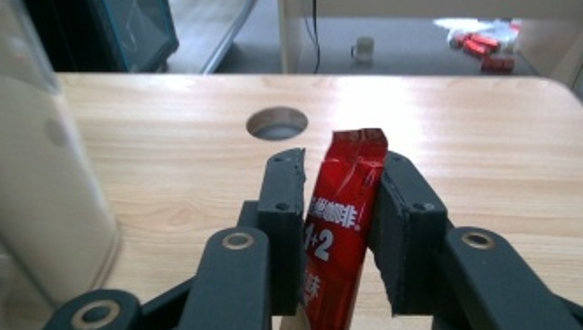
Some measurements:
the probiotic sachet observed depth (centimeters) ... not visible
